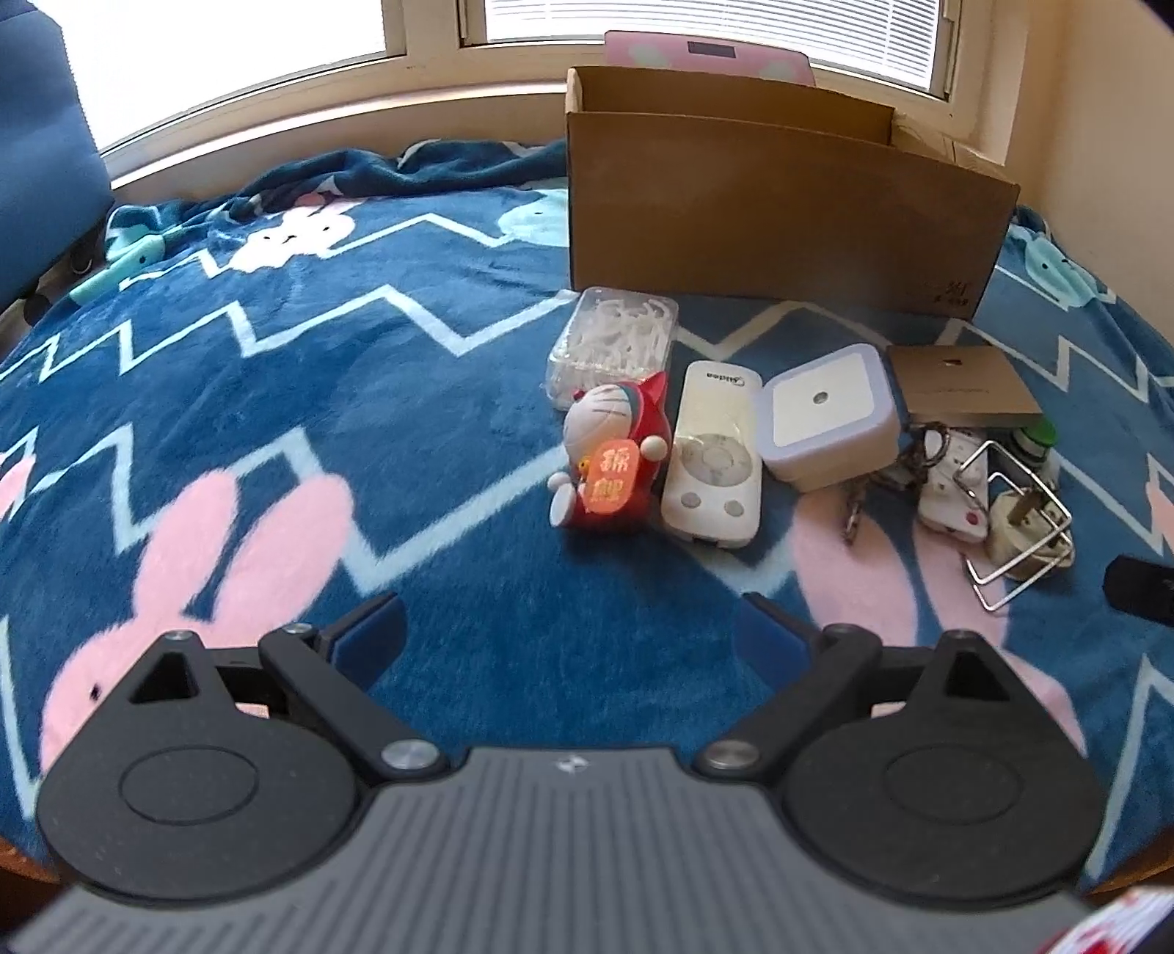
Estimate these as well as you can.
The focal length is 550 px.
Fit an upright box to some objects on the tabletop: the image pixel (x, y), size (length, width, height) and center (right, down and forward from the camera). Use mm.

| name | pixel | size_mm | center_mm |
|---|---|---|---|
| red cat figurine | [617, 437] | [70, 43, 40] | [10, -7, 226] |

